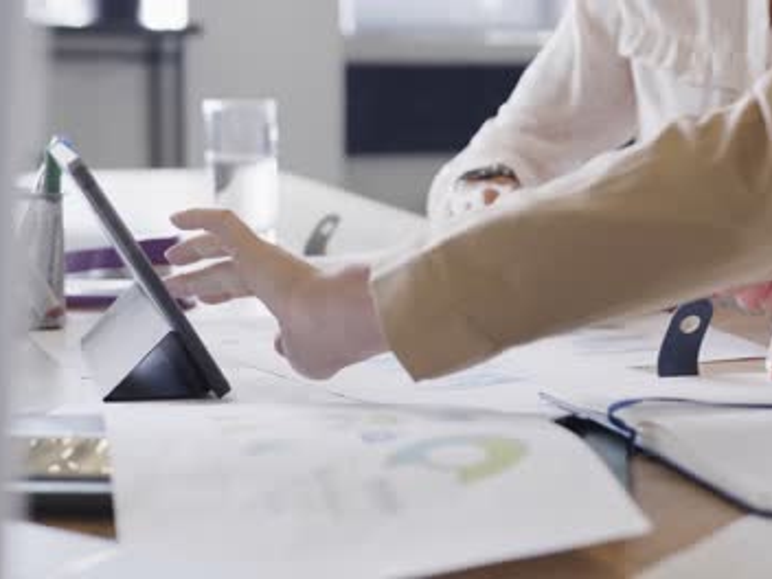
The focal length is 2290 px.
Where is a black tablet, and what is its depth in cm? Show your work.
Position in the image: (180, 341)
Edges: (64, 141), (189, 395)
Size in pixels = sqrt((189 - 64)^2 + (395 - 141)^2) = 283 px
Actual size: about 14.8 cm
Depth = focal length * actual size / size in pixels = 2290 * 14.8 / 283 = 119.8 cm
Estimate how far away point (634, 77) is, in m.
2.07
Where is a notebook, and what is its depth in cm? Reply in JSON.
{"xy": [713, 393], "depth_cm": 122.4}
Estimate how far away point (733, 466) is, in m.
1.06
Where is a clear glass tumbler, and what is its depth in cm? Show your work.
Position in the image: (244, 159)
Edges: (231, 99), (268, 240)
Size in pixels = sqrt((268 - 231)^2 + (240 - 99)^2) = 146 px
Actual size: about 14.1 cm
Depth = focal length * actual size / size in pixels = 2290 * 14.1 / 146 = 221.2 cm
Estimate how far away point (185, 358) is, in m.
1.19
